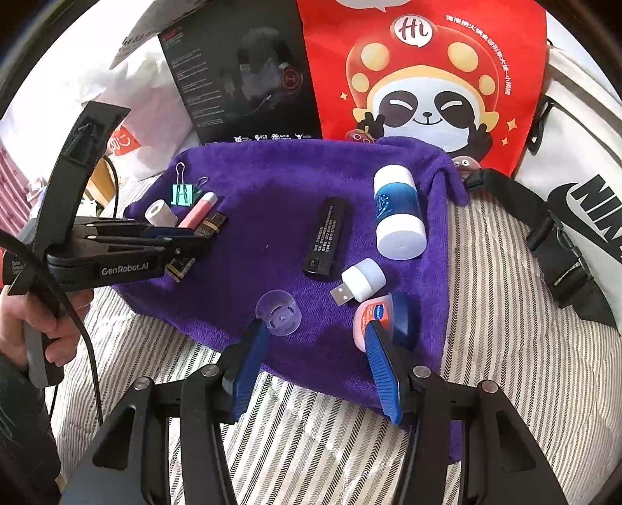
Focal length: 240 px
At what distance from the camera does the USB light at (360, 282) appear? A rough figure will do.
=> 14 cm
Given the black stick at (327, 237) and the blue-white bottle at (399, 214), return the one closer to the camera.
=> the blue-white bottle
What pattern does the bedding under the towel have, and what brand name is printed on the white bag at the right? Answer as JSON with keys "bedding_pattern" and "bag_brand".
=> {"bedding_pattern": "stripes", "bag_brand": "Nike"}
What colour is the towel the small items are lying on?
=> Purple
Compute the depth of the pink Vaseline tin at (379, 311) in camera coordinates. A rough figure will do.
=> 13 cm
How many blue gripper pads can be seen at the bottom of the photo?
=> Two
